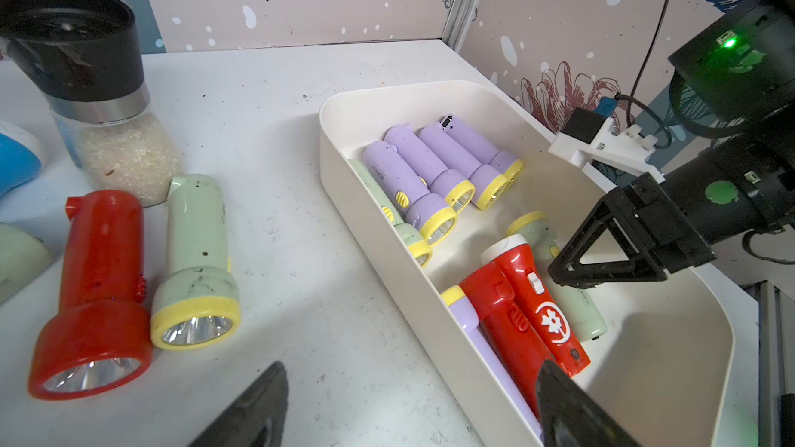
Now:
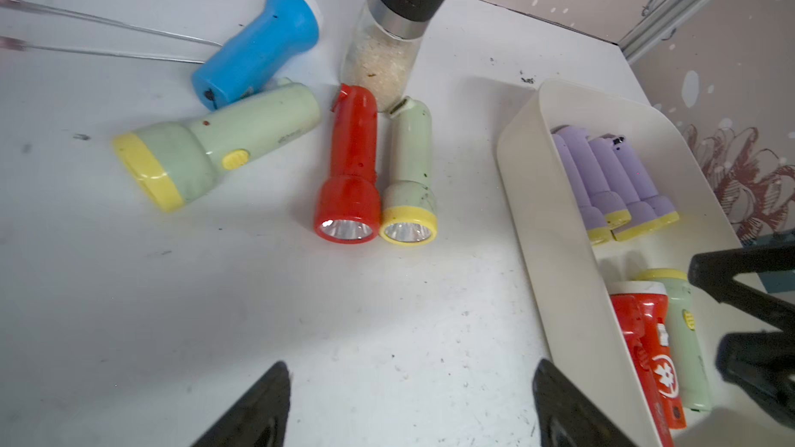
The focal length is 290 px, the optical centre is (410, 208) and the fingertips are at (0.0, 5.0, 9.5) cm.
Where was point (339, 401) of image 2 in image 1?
out of view
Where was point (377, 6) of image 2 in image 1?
[59, 103]
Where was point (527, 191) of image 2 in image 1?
[351, 211]
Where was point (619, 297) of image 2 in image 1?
[482, 269]
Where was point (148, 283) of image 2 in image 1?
out of view
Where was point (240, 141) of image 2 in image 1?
out of view
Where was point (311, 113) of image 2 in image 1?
[23, 252]
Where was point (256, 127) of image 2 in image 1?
out of view
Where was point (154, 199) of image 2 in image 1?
out of view
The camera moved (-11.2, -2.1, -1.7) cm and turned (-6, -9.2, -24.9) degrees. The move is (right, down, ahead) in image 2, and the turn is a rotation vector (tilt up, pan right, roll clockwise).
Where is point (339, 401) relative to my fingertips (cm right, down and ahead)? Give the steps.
Same point in image 1: out of view, so can't triangulate
Depth ≈ 18.3 cm
Right of the camera ≈ -4.5 cm
Down from the camera ≈ 11.5 cm
From the fingertips = (right, down, depth) - fingertips = (-4.5, 11.5, 18.3) - (0.0, 5.0, 9.5) = (-4.5, 6.5, 8.8) cm
Between the fingers? no
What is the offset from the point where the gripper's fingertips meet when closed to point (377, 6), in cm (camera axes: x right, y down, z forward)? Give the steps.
Same point in image 1: (59, 103)
Lens distortion: small
With the camera's turn undone = (59, 103) rotated by (6, 9.2, 24.9) degrees = (209, -33)
Disparity in x = 209 - 377 = -168 px
Pixels from centre = 209 - 410 = -201 px
Depth = (focal length · move right - pixels from centre · move ahead) / disparity = (290 · (-11.2) - (-201) · (-1.7)) / (-168) = (-3248 - 341.7) / (-168) = -3589.7 / (-168) = 21.4 cm
Right of the camera ≈ -2.4 cm
Down from the camera ≈ -14.0 cm
From the fingertips = (right, down, depth) - fingertips = (-2.4, -14.0, 21.4) - (0.0, 5.0, 9.5) = (-2.4, -19.0, 11.9) cm
Between the fingers? no
